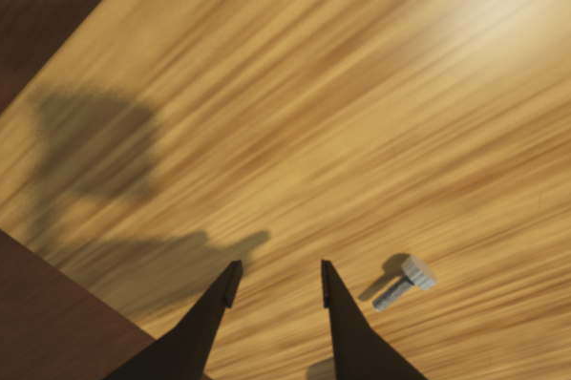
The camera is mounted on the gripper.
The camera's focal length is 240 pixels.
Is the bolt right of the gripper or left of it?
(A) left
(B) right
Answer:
(B)
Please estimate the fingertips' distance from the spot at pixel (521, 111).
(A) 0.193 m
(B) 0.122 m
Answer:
(B)
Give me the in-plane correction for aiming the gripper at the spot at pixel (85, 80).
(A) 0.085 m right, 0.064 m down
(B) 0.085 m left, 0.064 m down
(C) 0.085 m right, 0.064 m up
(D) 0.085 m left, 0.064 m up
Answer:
(D)
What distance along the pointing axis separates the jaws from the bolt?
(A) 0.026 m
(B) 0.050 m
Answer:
(A)
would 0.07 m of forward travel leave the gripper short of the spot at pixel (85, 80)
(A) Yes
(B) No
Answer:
(B)
